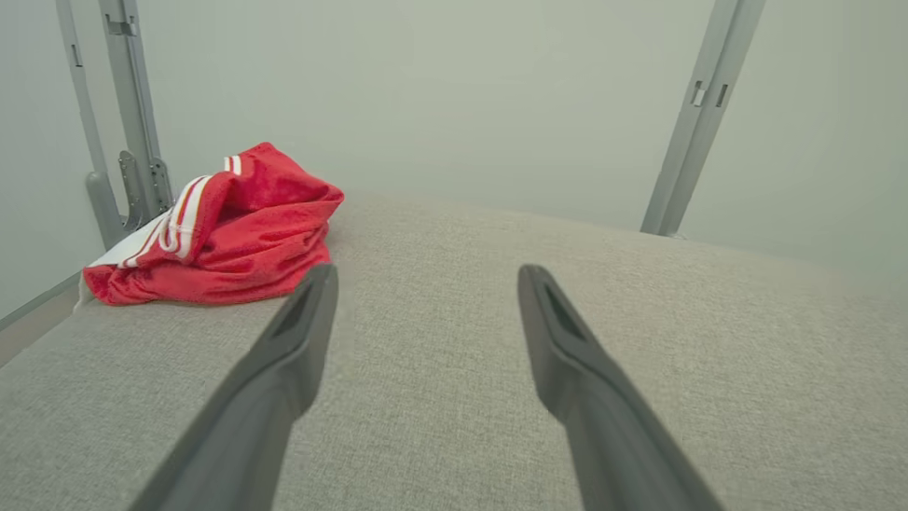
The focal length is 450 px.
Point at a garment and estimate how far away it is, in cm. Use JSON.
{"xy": [227, 237], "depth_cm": 33.7}
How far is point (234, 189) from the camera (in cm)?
35.1
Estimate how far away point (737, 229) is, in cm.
78.9
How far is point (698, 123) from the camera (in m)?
0.73
